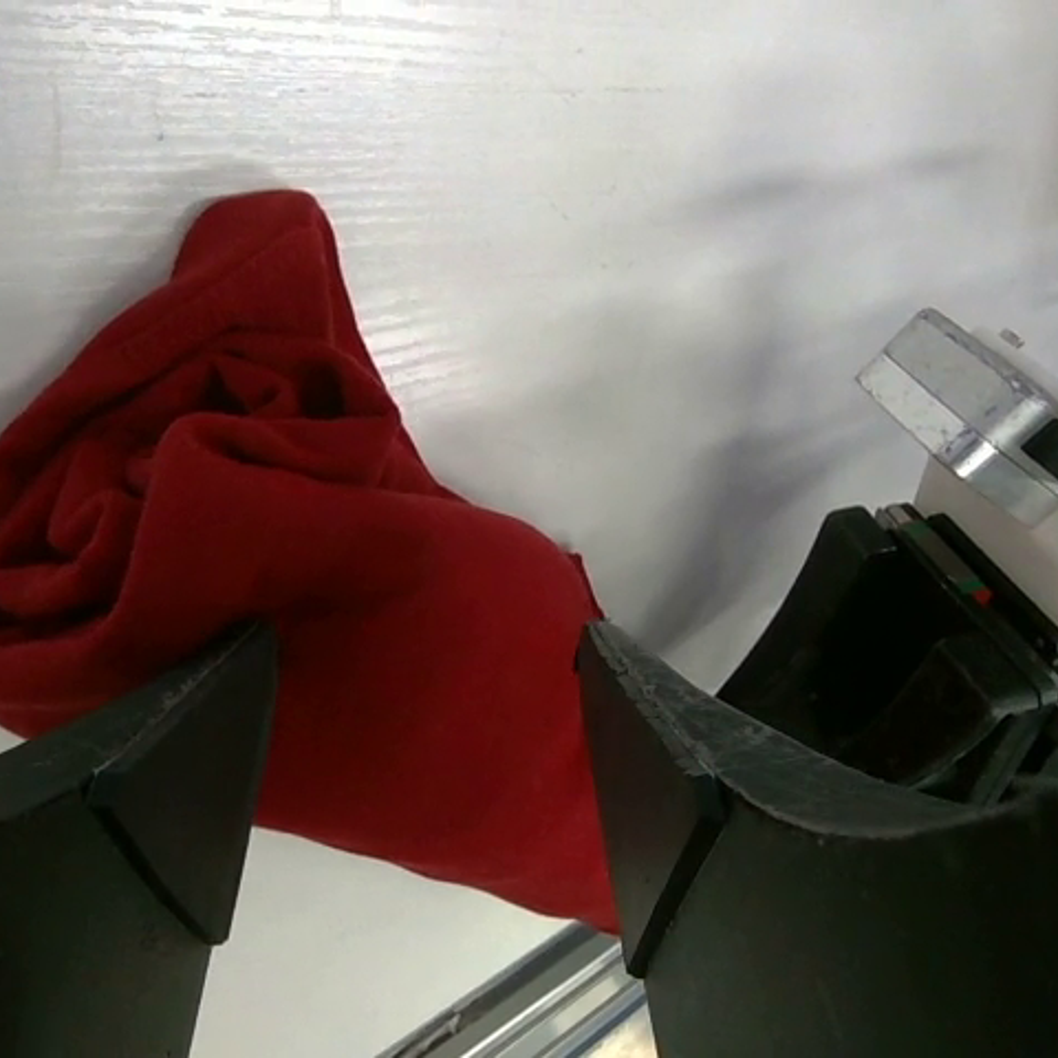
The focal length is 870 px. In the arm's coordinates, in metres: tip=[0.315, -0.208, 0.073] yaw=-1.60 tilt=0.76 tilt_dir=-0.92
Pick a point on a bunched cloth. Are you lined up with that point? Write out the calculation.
Bunched cloth: pixel (254, 508)
Going straight down, the gripper lands at: (389, 608)
Offset right in the picture ≈ -0.021 m
Offset up in the picture ≈ 0.024 m
Picture right, in the arm's axes = (cos(yaw), sin(yaw)) = (cos(-1.60), sin(-1.60)) = (-0.029, -1.000)
Picture up, in the arm's axes = (-sin(yaw), cos(yaw)) = (1.000, -0.029)
Move = offset right * picture right + offset up * picture up = -0.021 * (-0.029, -1.000) + 0.024 * (1.000, -0.029) = (0.025, 0.020) m
Target = tip + move = (0.315, -0.208) + (0.025, 0.020) = (0.340, -0.188) m
Distance to move = sqrt(0.025^2 + 0.020^2) = 0.032 m
Lined up (within 0.02 m)? 0.032 >= 0.02, so no
